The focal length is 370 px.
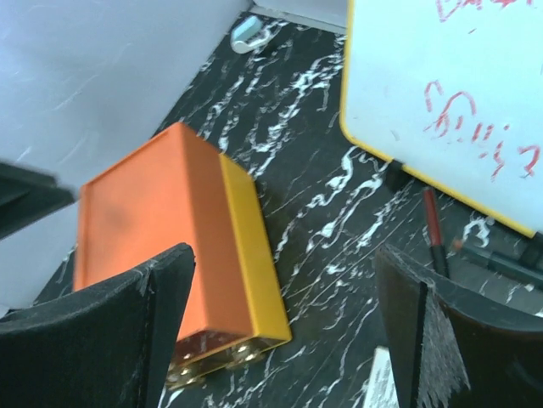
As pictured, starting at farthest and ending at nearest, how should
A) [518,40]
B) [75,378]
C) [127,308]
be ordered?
[518,40] > [127,308] > [75,378]

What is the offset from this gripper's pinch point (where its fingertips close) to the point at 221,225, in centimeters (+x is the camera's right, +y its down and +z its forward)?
(-5.5, 0.3, 23.9)

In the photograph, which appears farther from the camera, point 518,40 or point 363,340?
point 363,340

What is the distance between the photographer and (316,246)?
0.433m

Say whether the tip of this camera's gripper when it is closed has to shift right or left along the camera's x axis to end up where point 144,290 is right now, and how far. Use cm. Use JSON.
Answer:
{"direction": "left", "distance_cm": 4.0}

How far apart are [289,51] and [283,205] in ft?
0.874

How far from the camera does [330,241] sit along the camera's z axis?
42.6cm

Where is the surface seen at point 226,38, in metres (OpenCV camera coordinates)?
(-0.083, -0.307, 0.695)

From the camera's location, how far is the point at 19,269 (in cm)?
69.5

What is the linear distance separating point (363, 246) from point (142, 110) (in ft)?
1.637

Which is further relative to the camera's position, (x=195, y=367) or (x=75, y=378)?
(x=195, y=367)

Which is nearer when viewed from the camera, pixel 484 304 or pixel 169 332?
pixel 484 304

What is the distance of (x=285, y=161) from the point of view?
50.7cm

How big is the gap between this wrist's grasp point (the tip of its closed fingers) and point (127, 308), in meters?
0.067

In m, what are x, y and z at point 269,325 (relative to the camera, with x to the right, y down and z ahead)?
(-0.001, 0.123, 0.374)

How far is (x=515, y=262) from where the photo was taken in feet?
1.002

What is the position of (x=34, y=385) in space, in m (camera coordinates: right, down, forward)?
(-0.040, 0.030, 0.064)

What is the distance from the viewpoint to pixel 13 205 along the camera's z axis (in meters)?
0.303

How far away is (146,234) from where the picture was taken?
14.79 inches

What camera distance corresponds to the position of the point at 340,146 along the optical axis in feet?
1.534

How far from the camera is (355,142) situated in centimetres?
43.0

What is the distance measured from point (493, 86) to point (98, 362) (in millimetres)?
317

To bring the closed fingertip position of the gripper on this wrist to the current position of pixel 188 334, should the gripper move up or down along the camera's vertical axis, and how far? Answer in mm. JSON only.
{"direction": "down", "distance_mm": 85}

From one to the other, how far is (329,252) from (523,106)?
240mm

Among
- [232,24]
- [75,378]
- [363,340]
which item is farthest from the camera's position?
[232,24]

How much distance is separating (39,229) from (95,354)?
0.705 meters

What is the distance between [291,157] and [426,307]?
16.80 inches
